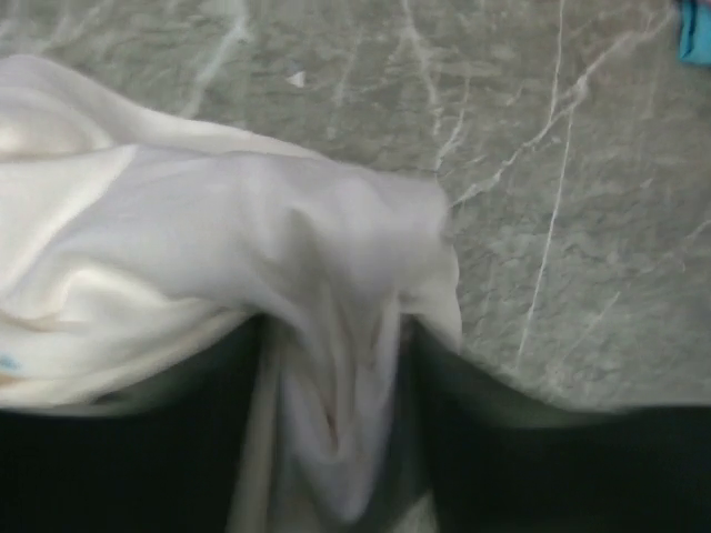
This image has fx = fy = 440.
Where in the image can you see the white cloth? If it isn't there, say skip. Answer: (222, 233)
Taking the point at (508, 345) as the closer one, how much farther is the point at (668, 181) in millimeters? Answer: Close to 68 millimetres.
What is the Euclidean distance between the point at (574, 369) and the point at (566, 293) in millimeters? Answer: 59 millimetres or so.
